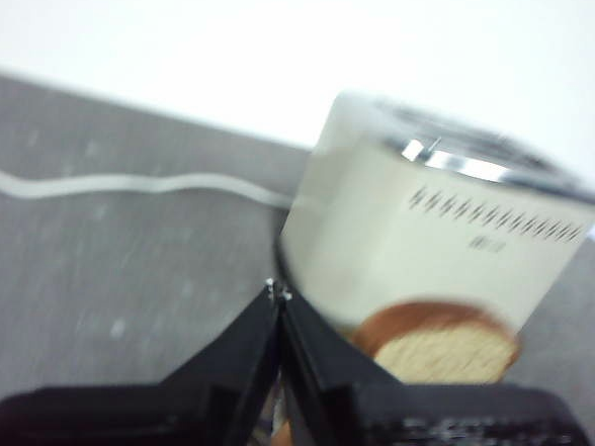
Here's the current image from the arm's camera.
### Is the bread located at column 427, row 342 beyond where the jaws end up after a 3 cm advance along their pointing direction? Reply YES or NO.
YES.

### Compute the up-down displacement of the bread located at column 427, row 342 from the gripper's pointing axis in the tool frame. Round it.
7 cm down.

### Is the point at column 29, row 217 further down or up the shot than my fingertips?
Up.

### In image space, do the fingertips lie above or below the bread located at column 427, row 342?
Above.

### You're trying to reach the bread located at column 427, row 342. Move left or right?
Right.

